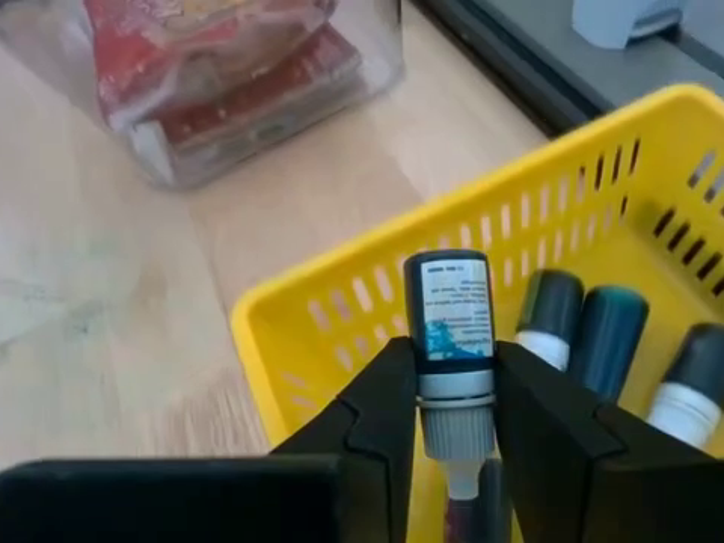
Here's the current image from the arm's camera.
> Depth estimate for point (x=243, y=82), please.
around 0.226 m
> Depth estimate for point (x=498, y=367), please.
around 0.091 m
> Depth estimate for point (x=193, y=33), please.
around 0.219 m
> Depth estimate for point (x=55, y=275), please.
around 0.228 m
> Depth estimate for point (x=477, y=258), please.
around 0.097 m
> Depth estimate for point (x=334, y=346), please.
around 0.150 m
